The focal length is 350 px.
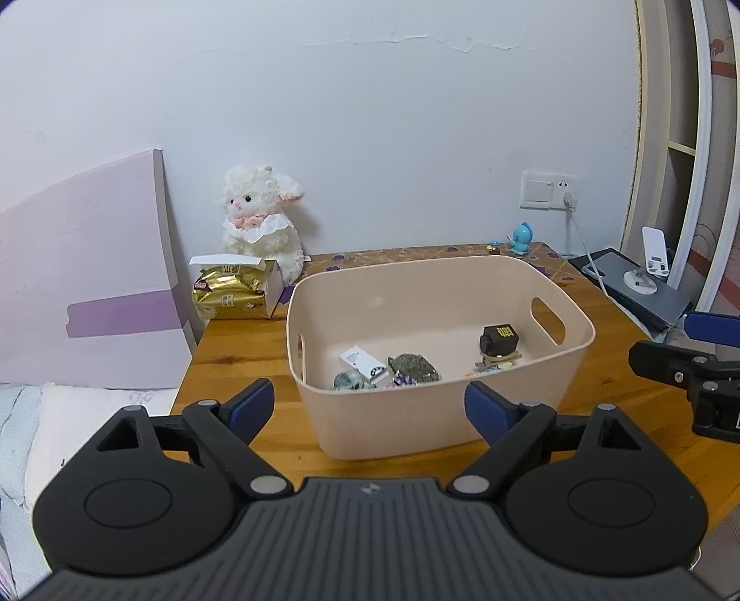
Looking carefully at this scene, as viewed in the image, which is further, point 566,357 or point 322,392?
point 566,357

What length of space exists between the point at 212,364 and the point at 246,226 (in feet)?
0.83

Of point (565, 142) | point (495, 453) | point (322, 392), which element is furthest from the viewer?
point (565, 142)

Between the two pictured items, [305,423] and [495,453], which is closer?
[495,453]

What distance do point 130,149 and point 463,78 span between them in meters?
0.71

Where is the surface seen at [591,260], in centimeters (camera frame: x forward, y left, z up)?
(67.9, -51.2, 9.4)

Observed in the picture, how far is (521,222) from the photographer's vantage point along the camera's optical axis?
2.481 feet

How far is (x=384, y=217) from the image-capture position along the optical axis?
717 millimetres

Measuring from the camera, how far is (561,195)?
28.52 inches

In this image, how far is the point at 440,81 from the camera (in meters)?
0.57

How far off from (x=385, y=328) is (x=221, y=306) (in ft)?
0.88

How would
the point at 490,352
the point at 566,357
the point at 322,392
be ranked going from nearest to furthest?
1. the point at 322,392
2. the point at 566,357
3. the point at 490,352

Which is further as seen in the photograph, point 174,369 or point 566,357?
point 174,369

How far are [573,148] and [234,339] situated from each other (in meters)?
0.83

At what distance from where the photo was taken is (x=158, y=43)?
1.454 feet

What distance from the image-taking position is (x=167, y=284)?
2.028ft

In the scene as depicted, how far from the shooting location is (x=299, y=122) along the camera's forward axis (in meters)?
0.59

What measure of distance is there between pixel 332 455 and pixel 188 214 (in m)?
0.60

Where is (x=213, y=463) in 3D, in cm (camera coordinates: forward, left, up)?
(6.9, 3.7, -3.8)

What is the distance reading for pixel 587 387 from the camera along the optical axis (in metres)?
0.37

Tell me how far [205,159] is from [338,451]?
1.984 ft

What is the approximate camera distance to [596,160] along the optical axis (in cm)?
68.5

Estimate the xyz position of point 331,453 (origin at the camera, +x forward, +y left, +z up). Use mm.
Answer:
(301, 37, -142)
